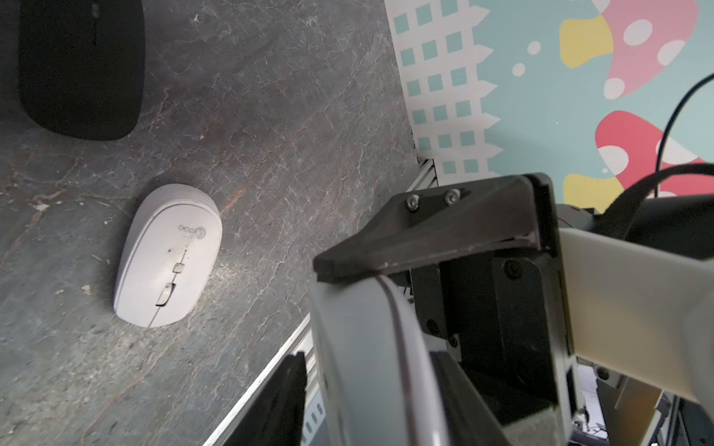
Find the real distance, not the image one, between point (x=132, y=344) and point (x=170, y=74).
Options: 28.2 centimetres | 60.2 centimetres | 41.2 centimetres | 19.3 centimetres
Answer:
19.3 centimetres
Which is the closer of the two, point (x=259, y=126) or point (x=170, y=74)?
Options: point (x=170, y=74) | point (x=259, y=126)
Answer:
point (x=170, y=74)
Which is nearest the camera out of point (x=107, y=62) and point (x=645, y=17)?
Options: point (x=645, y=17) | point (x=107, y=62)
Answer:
point (x=107, y=62)
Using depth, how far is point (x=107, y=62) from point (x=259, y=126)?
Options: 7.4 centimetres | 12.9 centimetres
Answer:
12.9 centimetres
